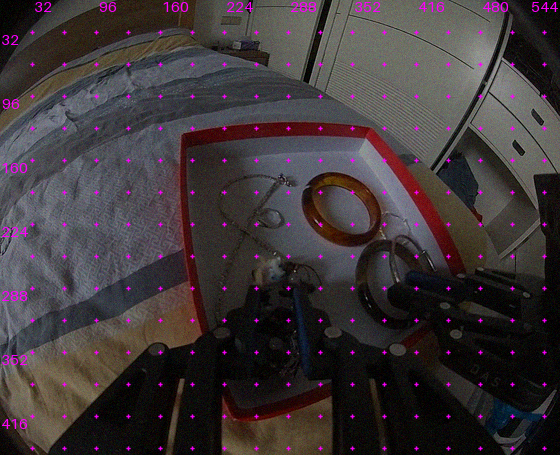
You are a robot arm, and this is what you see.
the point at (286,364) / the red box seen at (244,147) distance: 178 millimetres
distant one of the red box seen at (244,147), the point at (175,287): the red box seen at (244,147)
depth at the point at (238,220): 162 millimetres
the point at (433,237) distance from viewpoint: 165 millimetres
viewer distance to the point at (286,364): 101 millimetres
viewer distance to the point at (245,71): 406 millimetres
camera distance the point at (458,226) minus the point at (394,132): -611 millimetres
